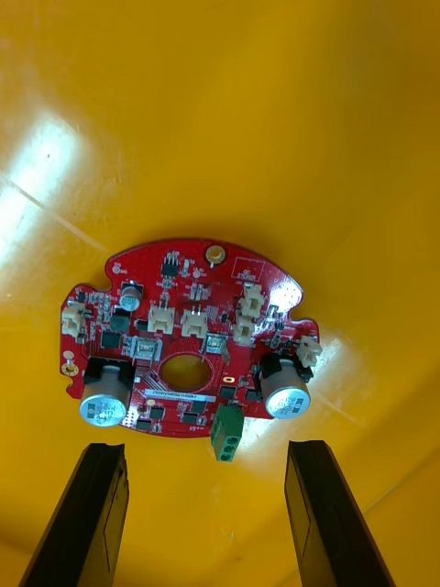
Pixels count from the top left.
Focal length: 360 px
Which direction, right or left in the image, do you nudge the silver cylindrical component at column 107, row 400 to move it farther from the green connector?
left
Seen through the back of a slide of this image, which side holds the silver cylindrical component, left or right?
right
